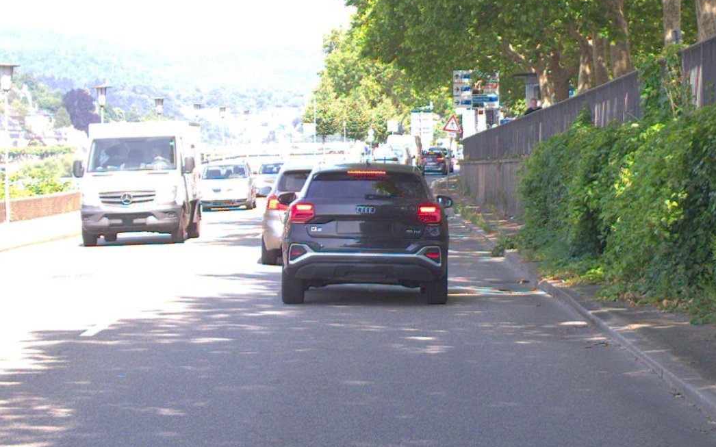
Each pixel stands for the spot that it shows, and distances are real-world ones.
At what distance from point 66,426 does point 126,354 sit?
15.9ft

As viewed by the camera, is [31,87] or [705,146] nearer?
[705,146]

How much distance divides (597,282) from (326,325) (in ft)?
18.1

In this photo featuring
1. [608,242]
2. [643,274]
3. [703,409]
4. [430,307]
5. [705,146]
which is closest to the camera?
[703,409]

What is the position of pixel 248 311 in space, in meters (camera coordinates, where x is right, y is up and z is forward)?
(-1.09, -0.87, 23.54)

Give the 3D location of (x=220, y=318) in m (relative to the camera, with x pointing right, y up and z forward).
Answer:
(-1.32, -0.90, 22.45)

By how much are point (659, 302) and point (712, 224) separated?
1285 mm

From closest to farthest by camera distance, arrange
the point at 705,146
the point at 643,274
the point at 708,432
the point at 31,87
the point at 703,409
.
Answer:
1. the point at 708,432
2. the point at 703,409
3. the point at 705,146
4. the point at 643,274
5. the point at 31,87

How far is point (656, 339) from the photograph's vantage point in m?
18.6

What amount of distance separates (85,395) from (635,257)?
1316 centimetres

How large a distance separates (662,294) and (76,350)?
653 cm

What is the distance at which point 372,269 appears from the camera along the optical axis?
79.8 feet

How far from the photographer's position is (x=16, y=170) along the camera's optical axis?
70121 mm

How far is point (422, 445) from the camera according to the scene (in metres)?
12.5

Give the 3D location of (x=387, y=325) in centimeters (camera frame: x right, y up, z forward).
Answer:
(27, -94, 2178)

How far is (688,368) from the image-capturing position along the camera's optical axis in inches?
631

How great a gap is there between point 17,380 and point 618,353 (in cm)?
480

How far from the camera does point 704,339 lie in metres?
18.3

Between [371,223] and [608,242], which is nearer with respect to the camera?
[371,223]

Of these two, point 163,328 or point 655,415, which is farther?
point 163,328

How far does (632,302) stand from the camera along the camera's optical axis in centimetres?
2272

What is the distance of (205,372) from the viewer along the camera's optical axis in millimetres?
16888

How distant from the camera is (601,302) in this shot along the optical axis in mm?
23234
